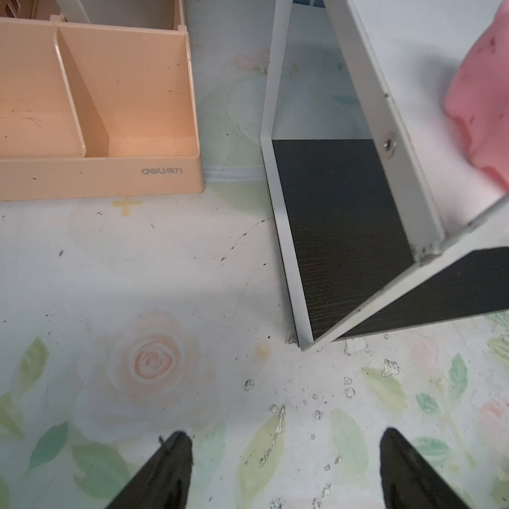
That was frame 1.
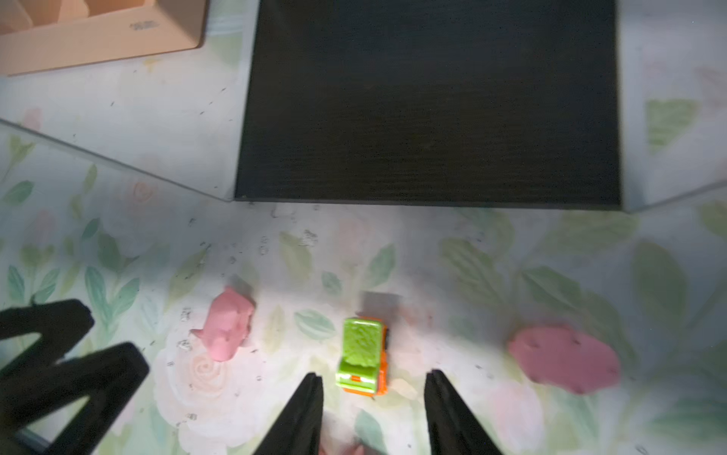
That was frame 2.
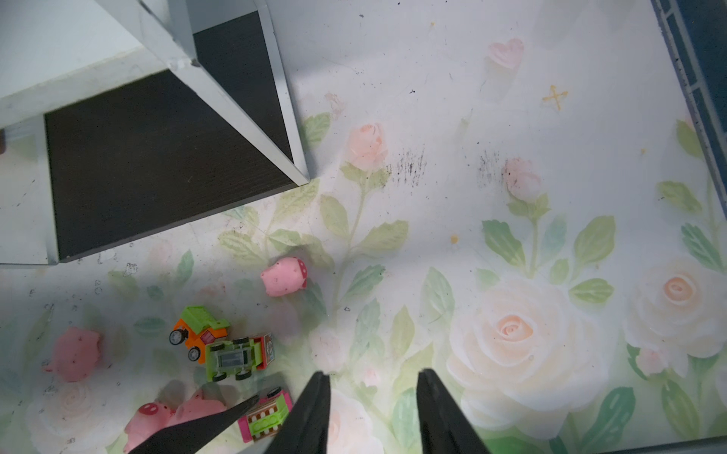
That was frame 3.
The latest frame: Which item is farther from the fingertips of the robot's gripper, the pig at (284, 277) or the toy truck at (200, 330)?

the toy truck

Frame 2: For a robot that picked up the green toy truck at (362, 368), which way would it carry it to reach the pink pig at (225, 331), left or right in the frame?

left

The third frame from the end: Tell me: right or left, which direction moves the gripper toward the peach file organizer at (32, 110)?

left

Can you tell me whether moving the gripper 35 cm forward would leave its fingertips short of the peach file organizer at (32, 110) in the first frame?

nope

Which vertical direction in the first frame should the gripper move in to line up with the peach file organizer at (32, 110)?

up

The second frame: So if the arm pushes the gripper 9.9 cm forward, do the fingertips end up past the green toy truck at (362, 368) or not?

yep

